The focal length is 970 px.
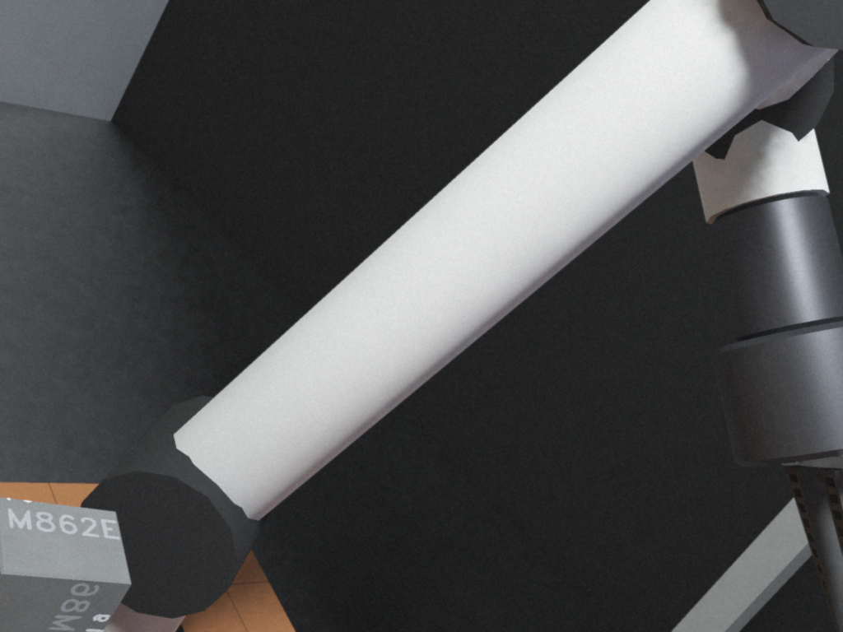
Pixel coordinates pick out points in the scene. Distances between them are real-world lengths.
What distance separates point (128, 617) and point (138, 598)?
0.03 metres

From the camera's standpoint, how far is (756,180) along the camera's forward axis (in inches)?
17.67

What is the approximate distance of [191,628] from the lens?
0.58 metres

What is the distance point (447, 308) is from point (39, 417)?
1.92m

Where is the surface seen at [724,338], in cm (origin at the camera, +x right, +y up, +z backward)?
(80.2, -6.0, -255.2)

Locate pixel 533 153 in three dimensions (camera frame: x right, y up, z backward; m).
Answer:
(0.042, 0.062, -0.367)

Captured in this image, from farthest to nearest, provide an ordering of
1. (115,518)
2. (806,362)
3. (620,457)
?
(620,457) → (806,362) → (115,518)

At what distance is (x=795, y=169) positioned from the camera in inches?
17.60

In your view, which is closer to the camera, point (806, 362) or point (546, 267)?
point (546, 267)

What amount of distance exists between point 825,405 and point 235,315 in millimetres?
2679

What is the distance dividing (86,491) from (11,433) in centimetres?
152.6

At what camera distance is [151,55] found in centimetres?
362.6

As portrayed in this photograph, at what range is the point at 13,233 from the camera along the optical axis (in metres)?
2.67

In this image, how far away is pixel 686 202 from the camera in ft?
8.51

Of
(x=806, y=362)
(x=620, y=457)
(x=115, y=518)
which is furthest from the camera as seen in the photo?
(x=620, y=457)

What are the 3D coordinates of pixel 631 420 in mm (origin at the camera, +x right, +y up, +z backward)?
(584, -290, -2692)

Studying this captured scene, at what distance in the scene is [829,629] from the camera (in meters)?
2.44

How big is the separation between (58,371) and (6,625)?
2.06m

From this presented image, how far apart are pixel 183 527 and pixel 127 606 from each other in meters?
0.05

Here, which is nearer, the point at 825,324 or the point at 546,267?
the point at 546,267

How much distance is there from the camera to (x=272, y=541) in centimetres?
218.8

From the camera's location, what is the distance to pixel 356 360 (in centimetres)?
39.9

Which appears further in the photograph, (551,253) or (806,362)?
(806,362)
